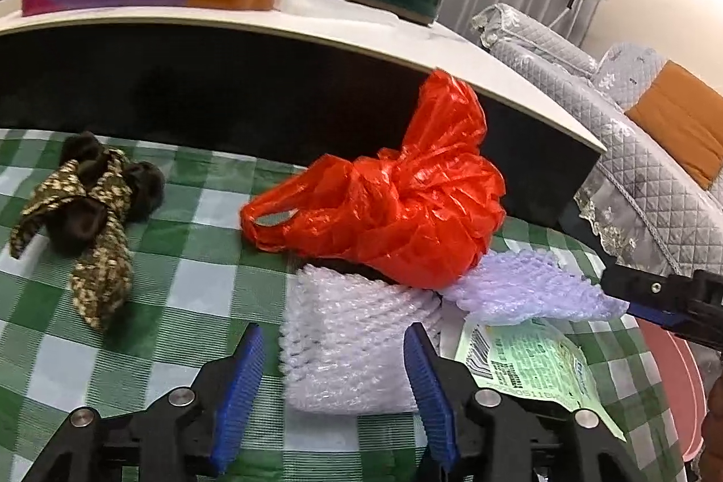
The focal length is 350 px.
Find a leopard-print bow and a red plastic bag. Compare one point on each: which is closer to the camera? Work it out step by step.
Leopard-print bow: at (101, 278), depth ~ 10.4 cm
Red plastic bag: at (419, 212), depth ~ 13.9 cm
Depths: 10.4 < 13.9
Answer: leopard-print bow
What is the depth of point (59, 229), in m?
0.140
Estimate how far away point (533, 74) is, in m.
1.017
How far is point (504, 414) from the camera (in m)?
0.069
